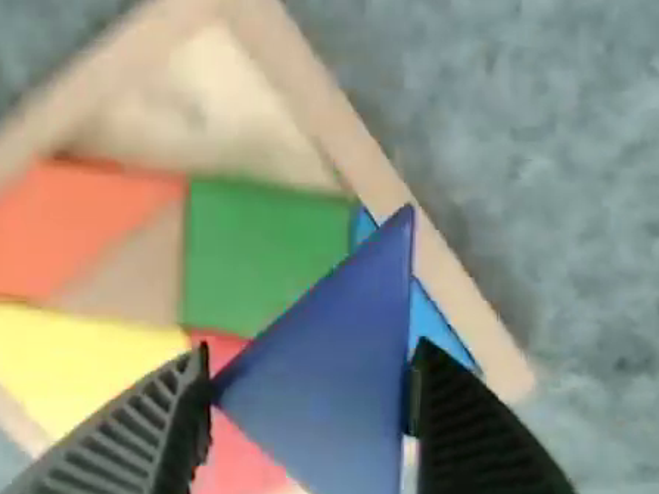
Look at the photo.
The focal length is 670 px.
Query: Depth reading at the point at 572,109 (mm)? Reply in plain English.
Result: From the viewpoint of this photo, the point at 572,109 is 154 millimeters away.
Query: Depth reading at the point at 201,230 (mm)? Reply in plain English.
Result: From the viewpoint of this photo, the point at 201,230 is 160 millimeters away.
Query: Depth reading at the point at 528,75 (mm)? Reply in plain English.
Result: From the viewpoint of this photo, the point at 528,75 is 150 millimeters away.
Query: Depth reading at the point at 484,477 (mm)? Reply in plain English.
Result: From the viewpoint of this photo, the point at 484,477 is 87 millimeters away.
Query: Depth reading at the point at 524,457 (mm)? Reply in plain English.
Result: From the viewpoint of this photo, the point at 524,457 is 91 millimeters away.
Query: Depth reading at the point at 417,174 (mm)? Reply in plain English.
Result: From the viewpoint of this photo, the point at 417,174 is 160 millimeters away.
